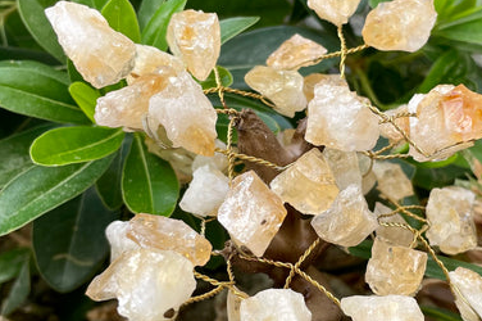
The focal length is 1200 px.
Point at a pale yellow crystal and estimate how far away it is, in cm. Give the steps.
Pixel: (146, 286)
Edge pixels: (90, 285), (194, 288)
Apparent size = √((194 - 90)² + (288 - 285)²) = 104 px
Real size ≈ 2.8 cm
Distance from the camera = focal length × real size / apparent size = 1200 × 2.8 / 104 = 32.3 cm
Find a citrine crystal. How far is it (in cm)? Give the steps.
Pixel: (91, 43)
Edge pixels: (54, 4), (123, 76)
Apparent size = √((123 - 54)² + (76 - 4)²) = 100 px
Real size ≈ 2.7 cm
Distance from the camera = focal length × real size / apparent size = 1200 × 2.7 / 100 = 32.4 cm
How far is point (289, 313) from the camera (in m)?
0.32
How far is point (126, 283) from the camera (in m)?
0.32
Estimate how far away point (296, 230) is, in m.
0.36
